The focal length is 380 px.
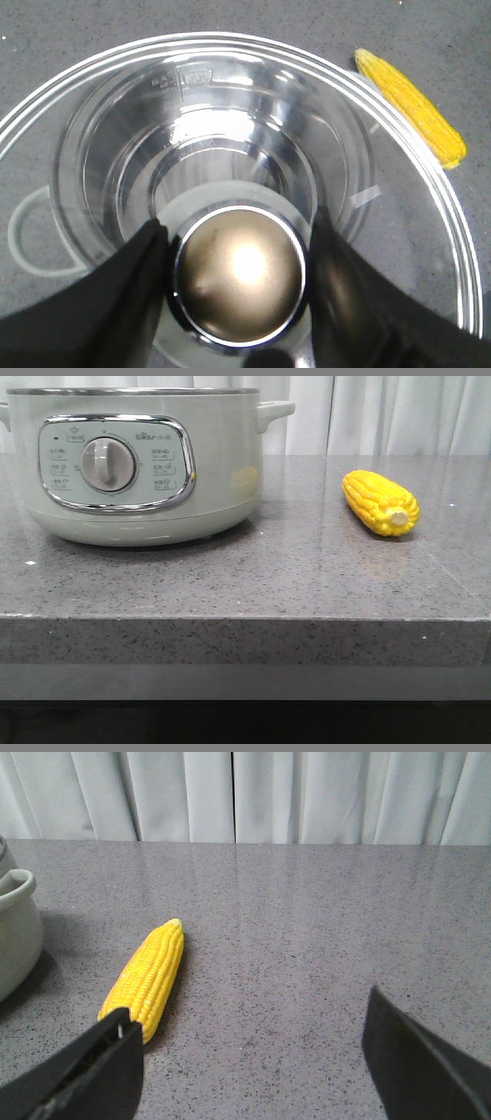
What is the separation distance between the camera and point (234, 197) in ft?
0.404

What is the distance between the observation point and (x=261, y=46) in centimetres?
21.0

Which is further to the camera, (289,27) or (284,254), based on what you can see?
(289,27)

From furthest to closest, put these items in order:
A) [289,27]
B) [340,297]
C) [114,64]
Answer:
[289,27], [114,64], [340,297]

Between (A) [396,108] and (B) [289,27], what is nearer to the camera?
(A) [396,108]

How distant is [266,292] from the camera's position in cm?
10.4

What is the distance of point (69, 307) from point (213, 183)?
0.070 metres

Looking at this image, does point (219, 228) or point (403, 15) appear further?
point (403, 15)

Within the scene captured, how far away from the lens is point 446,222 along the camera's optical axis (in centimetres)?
17.8

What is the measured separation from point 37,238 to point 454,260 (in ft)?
1.178

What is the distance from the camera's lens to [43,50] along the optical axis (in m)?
0.477

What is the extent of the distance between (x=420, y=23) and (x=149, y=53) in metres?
0.495

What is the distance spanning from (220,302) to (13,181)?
377mm

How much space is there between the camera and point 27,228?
37.5 cm

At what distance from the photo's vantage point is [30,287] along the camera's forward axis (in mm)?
350

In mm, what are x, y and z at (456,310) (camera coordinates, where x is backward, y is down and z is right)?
(-175, 66, 97)

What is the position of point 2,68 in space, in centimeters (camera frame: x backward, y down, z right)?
(-46.0, -12.0, -29.6)

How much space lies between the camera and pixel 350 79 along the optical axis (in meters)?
0.207

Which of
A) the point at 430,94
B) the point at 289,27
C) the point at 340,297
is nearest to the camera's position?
the point at 340,297

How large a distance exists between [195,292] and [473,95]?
1.713 ft

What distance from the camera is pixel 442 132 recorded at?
41.2 cm

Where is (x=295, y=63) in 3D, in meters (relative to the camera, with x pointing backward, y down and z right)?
(-0.213, -0.059, 0.028)

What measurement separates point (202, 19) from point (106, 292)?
1.731 feet
